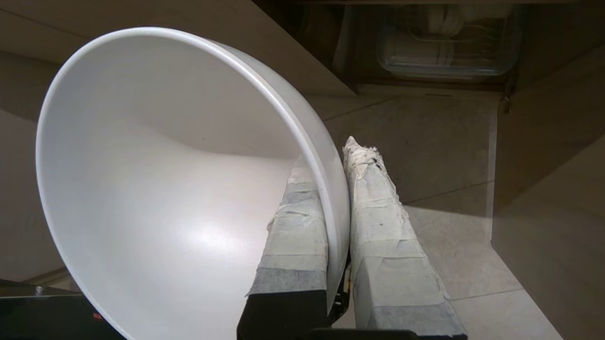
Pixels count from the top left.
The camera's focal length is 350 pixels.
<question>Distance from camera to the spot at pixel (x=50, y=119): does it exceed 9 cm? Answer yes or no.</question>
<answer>yes</answer>
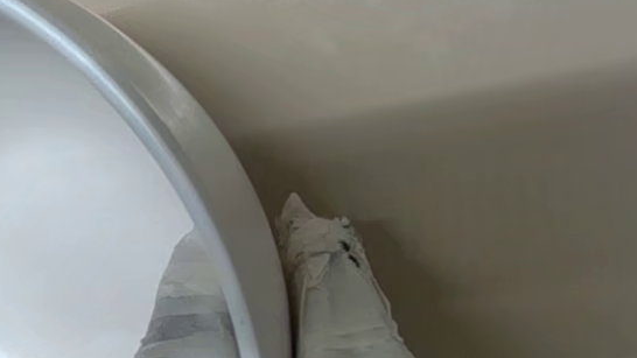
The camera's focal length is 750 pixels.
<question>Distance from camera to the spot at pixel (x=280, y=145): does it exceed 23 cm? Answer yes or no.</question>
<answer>no</answer>
